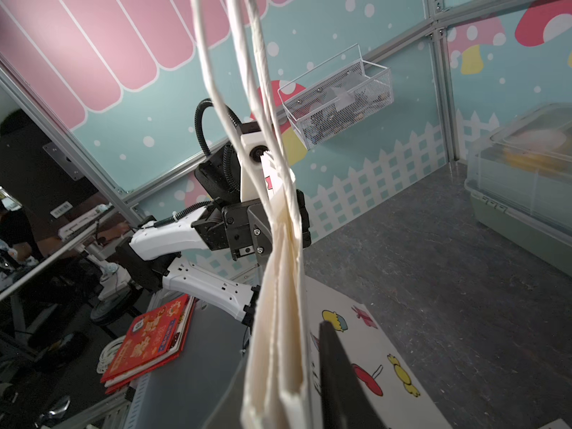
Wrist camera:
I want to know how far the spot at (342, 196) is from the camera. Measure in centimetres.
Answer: roughly 85.7 cm
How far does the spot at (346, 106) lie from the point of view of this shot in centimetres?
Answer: roughly 58.1 cm
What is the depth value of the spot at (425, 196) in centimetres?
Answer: roughly 76.3 cm
